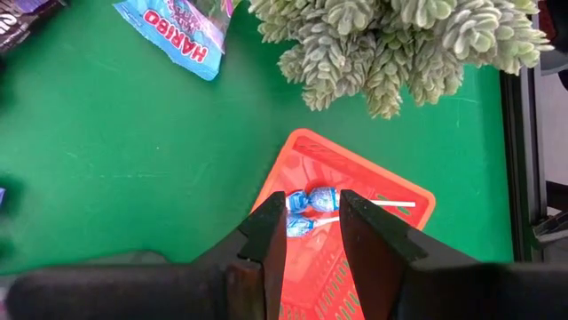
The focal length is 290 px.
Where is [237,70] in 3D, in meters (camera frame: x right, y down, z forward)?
(-0.033, -0.064, 0.214)

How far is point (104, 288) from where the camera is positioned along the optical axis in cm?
3.5

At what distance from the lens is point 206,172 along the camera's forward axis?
0.731 ft

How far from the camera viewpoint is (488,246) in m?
0.285

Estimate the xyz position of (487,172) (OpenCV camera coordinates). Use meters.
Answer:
(0.192, 0.013, 0.269)

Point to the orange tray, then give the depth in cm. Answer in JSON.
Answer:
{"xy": [399, 196], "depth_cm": 21.0}

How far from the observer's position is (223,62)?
8.31 inches

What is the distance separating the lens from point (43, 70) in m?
0.192

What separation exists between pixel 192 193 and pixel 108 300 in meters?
0.194

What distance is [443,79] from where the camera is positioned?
0.515 feet

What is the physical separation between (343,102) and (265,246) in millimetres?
188

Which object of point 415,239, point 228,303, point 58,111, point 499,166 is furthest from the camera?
point 499,166

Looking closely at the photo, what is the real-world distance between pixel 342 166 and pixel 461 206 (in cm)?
14.2

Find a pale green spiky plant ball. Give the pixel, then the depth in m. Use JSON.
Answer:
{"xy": [399, 40], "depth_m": 0.128}

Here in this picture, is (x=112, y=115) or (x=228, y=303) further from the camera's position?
(x=112, y=115)

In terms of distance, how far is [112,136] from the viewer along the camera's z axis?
20.6 centimetres

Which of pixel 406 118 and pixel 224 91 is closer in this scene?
pixel 224 91

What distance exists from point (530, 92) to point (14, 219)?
41.9 centimetres

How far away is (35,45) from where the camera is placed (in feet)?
0.618
